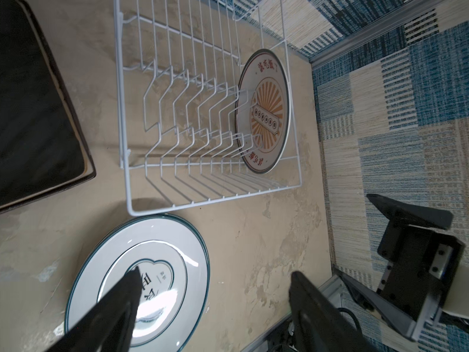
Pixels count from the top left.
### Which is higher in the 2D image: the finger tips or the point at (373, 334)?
The finger tips

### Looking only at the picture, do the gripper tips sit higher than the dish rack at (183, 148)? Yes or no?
No

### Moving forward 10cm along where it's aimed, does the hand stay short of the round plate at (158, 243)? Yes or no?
Yes

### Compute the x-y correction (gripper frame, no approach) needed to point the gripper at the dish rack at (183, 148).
5.4cm left, 4.4cm down

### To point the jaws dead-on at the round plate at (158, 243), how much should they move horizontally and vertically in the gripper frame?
8.7cm left, 15.2cm down

